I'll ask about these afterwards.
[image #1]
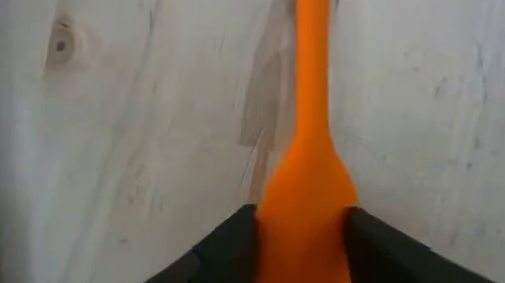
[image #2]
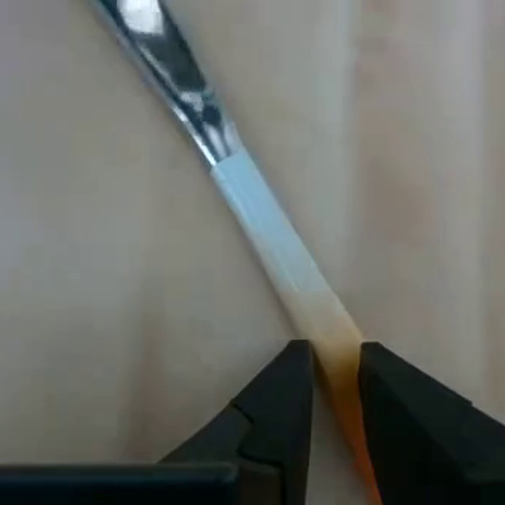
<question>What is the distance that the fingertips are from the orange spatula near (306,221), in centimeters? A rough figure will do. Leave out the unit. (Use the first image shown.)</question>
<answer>1</answer>
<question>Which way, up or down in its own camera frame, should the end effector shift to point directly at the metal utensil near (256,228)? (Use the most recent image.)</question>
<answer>up</answer>
